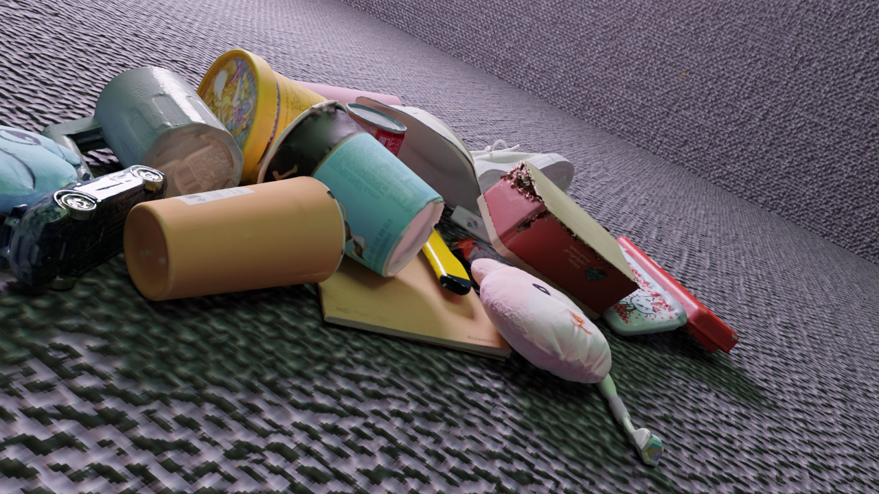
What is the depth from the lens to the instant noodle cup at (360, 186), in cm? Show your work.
Edge pixels: (284, 129), (425, 244)
Physical size across the line of sight ~ 14.6 cm
Size in the image = sqrt((425 - 284)**2 + (244 - 129)**2) = 182 px
Focal length ~ 630 px
Depth = focal length * physical size / size in the image = 630 * 14.6 / 182 = 50.5 cm
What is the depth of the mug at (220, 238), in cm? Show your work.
Edge pixels: (124, 252), (345, 226)
Physical size across the line of sight ~ 14.6 cm
Size in the image = sqrt((345 - 124)**2 + (252 - 226)**2) = 223 px
Depth = focal length * physical size / size in the image = 630 * 14.6 / 223 = 41.2 cm
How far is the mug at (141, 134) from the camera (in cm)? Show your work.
Edge pixels: (42, 132), (240, 176)
Physical size across the line of sight ~ 15.7 cm
Size in the image = sqrt((240 - 42)**2 + (176 - 132)**2) = 203 px
Depth = focal length * physical size / size in the image = 630 * 15.7 / 203 = 48.7 cm
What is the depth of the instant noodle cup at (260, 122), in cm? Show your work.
Edge pixels: (318, 94), (241, 183)
Physical size across the line of sight ~ 10.8 cm
Size in the image = sqrt((318 - 241)**2 + (183 - 94)**2) = 118 px
Depth = focal length * physical size / size in the image = 630 * 10.8 / 118 = 57.7 cm
